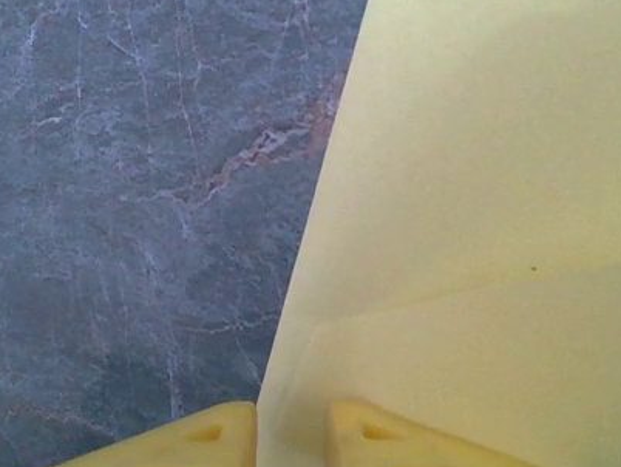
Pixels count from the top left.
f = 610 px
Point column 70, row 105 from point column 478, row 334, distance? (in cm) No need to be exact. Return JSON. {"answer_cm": 9}
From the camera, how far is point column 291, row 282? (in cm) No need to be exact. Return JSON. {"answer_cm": 10}
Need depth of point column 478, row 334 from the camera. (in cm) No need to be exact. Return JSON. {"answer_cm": 8}
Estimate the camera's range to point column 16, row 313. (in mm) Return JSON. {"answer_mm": 143}
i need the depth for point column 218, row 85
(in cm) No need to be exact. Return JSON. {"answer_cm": 10}
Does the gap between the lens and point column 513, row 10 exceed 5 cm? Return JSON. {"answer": true}
